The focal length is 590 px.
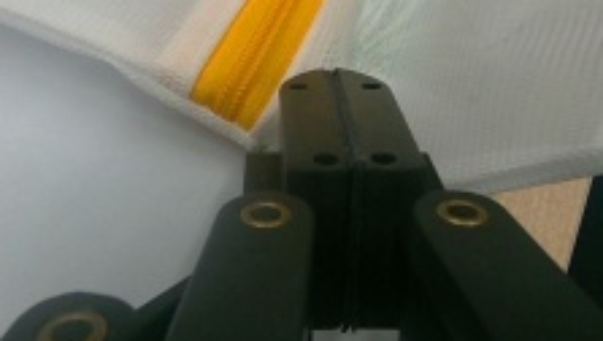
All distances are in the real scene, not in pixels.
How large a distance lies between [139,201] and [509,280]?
7.0cm

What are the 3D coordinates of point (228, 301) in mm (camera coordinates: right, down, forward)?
(-8, 14, 62)

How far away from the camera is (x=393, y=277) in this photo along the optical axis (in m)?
0.084

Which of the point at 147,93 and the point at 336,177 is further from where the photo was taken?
the point at 147,93

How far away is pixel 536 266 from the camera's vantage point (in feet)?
0.215

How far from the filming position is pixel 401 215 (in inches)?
3.21

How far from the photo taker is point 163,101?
115 millimetres

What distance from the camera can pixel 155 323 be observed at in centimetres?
6.5

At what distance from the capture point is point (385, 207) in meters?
0.081

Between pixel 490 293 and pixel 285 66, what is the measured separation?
6.3cm

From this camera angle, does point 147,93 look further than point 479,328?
Yes

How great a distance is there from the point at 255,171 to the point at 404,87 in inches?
1.40

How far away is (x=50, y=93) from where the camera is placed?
11.9 cm

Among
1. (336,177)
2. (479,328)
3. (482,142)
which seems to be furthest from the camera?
(482,142)

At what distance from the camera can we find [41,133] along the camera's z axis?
11.5 centimetres

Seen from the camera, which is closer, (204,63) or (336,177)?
(336,177)

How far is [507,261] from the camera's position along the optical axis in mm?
66

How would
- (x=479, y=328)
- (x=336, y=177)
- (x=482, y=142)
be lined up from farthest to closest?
(x=482, y=142) > (x=336, y=177) > (x=479, y=328)

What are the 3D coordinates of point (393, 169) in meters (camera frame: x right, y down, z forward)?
(0.012, 0.000, 0.080)

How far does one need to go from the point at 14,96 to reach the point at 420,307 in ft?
0.299

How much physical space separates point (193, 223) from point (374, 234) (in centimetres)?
3.9

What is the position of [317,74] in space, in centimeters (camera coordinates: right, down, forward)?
(0.3, -1.8, 10.6)
